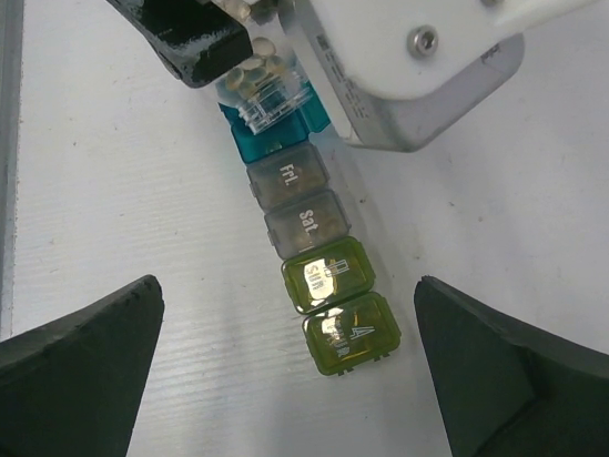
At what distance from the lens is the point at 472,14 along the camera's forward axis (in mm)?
81

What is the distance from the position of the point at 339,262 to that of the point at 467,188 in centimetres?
8.6

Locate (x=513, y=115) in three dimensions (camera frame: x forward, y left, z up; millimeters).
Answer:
(246, -117, 63)

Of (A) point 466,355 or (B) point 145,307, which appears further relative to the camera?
(B) point 145,307

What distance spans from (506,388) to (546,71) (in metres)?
0.23

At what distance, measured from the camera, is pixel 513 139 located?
0.24 m

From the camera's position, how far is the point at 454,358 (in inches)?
4.58

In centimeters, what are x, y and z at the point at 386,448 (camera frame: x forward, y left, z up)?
(20.2, -3.9, -10.4)

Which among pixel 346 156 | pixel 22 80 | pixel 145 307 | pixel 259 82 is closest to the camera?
pixel 145 307

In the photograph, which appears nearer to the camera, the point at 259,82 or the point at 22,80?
the point at 259,82

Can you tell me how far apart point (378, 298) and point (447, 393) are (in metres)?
0.08

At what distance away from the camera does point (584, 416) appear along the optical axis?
6.5 centimetres

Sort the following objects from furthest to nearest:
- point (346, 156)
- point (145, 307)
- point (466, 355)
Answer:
point (346, 156) → point (145, 307) → point (466, 355)

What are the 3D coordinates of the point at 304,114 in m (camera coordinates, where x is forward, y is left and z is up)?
(0.236, 0.000, 0.062)

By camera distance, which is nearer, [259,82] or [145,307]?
[145,307]

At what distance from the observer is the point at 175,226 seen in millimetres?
249

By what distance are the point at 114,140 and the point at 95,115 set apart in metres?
0.03

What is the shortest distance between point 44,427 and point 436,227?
7.76 inches

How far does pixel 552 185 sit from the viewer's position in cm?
23.1

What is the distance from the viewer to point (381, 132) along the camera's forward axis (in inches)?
3.65

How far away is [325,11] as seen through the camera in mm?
75

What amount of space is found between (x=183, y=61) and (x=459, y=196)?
0.17m

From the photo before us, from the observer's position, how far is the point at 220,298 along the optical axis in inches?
9.18
